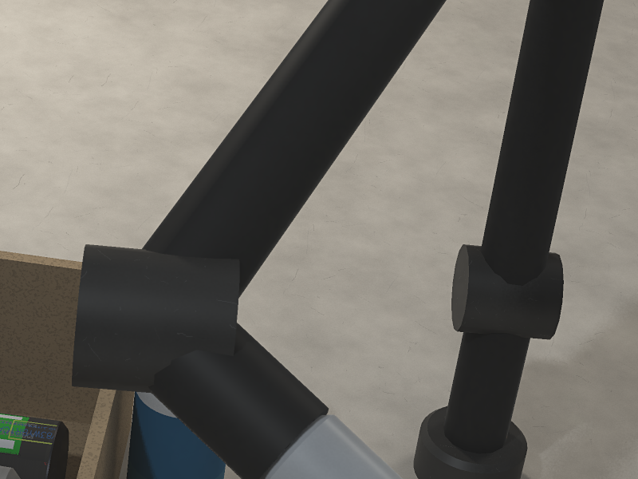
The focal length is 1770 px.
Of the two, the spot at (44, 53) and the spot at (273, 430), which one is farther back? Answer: spot at (44, 53)
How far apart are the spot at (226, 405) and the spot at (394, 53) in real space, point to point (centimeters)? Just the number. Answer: 17.9
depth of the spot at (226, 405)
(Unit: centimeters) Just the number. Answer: 63.8
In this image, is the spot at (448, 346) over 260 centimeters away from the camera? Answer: No
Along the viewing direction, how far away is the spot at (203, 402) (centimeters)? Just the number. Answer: 64.1
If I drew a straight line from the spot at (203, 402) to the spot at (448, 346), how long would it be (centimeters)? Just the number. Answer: 65.2
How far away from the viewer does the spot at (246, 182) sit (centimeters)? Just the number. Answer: 67.9
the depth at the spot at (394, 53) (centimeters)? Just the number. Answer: 73.4
